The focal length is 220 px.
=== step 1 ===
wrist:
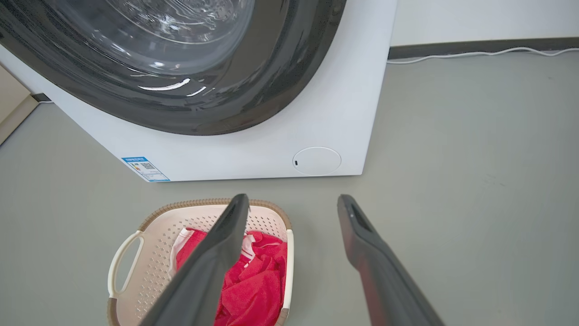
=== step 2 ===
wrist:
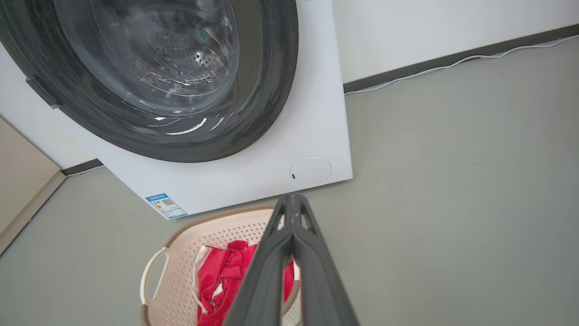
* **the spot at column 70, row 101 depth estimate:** 37.4 cm
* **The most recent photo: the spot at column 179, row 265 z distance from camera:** 43.0 cm
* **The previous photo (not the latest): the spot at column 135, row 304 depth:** 30.5 cm
